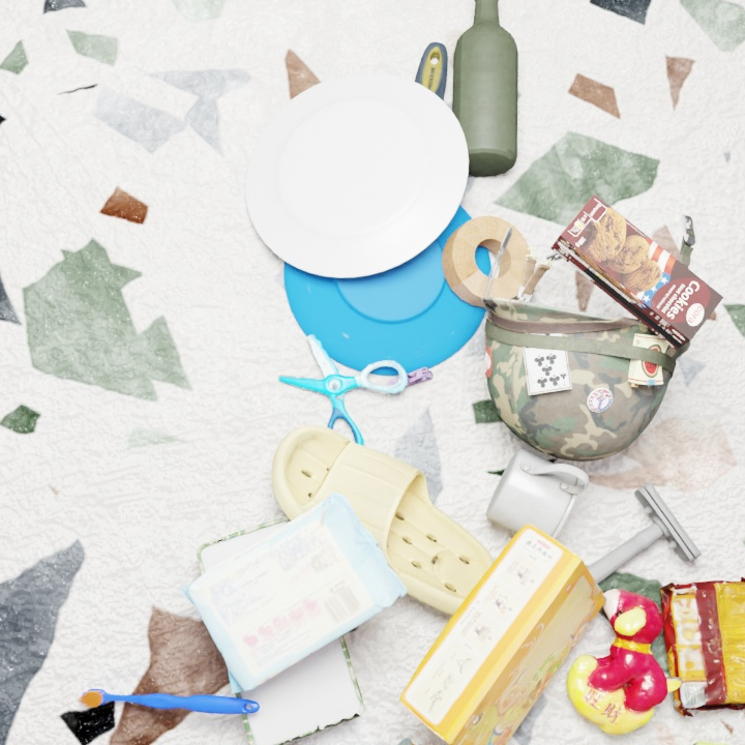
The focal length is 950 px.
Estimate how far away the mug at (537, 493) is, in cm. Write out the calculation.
Opposite edges: (546, 459), (511, 533)
Actual size parallel to the image plane ≈ 8.1 cm
Apparent size = sqrt((546 - 511)^2 + (533 - 459)^2) = 82 px
Distance from the camera = focal length * actual size / apparent size = 950 * 8.1 / 82 = 93.8 cm
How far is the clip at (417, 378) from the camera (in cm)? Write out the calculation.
Opposite edges: (404, 385), (433, 376)
Actual size parallel to the image plane ≈ 3.2 cm
Apparent size = sqrt((433 - 404)^2 + (385 - 376)^2) = 30 px
Distance from the camera = focal length * actual size / apparent size = 950 * 3.2 / 30 = 101.3 cm
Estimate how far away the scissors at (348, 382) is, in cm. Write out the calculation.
Opposite edges: (307, 335), (396, 394)
Actual size parallel to the image plane ≈ 11.1 cm
Apparent size = sqrt((396 - 307)^2 + (394 - 335)^2) = 107 px
Distance from the camera = focal length * actual size / apparent size = 950 * 11.1 / 107 = 98.6 cm
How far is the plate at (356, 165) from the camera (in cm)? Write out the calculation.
Opposite edges: (246, 176), (468, 176)
Actual size parallel to the image plane ≈ 23.4 cm
Apparent size = 468 - 246 = 222 px
Distance from the camera = focal length * actual size / apparent size = 950 * 23.4 / 222 = 100.1 cm
